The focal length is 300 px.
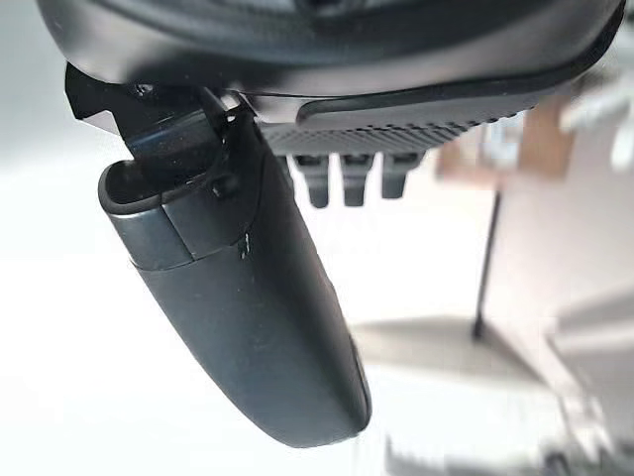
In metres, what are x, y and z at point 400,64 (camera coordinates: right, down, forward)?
(0.015, -0.033, 0.053)

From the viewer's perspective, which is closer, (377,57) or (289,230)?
(377,57)

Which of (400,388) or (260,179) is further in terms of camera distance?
(400,388)

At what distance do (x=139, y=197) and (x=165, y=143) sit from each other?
0.013 metres

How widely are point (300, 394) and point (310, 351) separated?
0.014 metres

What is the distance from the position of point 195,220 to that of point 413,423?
1.034m

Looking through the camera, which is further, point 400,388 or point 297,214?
point 400,388

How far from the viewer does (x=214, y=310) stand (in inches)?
2.82

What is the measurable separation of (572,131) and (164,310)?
134.4 centimetres

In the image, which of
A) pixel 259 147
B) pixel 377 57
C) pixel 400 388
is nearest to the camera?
pixel 377 57

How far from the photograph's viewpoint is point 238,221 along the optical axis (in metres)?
0.066

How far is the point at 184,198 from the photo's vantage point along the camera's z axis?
61 millimetres

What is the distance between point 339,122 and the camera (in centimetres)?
7.4

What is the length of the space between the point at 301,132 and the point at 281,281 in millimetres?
44

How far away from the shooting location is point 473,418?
89.3 cm

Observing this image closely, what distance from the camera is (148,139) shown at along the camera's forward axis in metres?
0.062

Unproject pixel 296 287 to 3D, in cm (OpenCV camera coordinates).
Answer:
(-0.5, 1.0, 7.7)

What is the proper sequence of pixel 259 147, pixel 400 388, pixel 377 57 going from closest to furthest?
1. pixel 377 57
2. pixel 259 147
3. pixel 400 388

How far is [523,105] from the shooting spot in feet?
0.222

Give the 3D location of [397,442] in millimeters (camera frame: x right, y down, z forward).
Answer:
(243, 579, 889)

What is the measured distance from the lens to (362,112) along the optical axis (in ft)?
0.225

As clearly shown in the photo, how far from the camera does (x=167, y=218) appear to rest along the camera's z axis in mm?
62
